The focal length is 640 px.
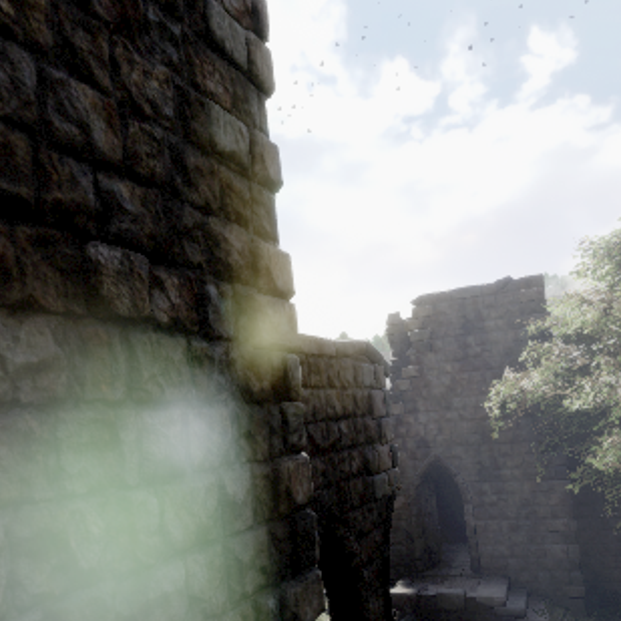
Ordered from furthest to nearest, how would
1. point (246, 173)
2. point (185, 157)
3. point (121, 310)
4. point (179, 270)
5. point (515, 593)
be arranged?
1. point (515, 593)
2. point (246, 173)
3. point (185, 157)
4. point (179, 270)
5. point (121, 310)

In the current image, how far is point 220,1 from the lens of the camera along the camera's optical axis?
492cm

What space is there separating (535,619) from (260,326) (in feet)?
60.0

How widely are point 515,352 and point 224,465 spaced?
64.9ft

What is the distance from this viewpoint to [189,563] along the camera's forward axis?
3.40 metres

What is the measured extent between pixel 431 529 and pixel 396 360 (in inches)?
281

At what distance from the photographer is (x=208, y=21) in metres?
4.64

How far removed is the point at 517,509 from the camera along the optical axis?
21.6 meters

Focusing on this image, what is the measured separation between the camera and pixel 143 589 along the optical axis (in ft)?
9.89

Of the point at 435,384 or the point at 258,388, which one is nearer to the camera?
the point at 258,388

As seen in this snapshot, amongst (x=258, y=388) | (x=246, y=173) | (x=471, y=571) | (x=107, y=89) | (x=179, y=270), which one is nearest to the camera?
(x=107, y=89)

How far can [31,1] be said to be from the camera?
3067mm

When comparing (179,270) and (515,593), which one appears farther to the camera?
(515,593)

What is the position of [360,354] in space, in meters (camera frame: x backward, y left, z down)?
(-9.82, -0.71, 0.72)

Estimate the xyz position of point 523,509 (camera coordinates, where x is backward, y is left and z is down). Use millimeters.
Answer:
(-21545, -6897, 6650)

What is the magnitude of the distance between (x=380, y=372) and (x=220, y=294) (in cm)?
662

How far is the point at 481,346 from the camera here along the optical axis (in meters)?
22.7

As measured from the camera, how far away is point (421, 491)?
75.3 ft

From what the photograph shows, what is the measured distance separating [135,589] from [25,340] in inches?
52.8

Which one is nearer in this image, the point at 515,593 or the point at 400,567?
the point at 515,593

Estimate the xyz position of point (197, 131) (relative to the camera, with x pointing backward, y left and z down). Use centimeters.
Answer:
(-430, 76, -115)

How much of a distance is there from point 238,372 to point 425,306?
64.8 ft

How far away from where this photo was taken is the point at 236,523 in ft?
12.8
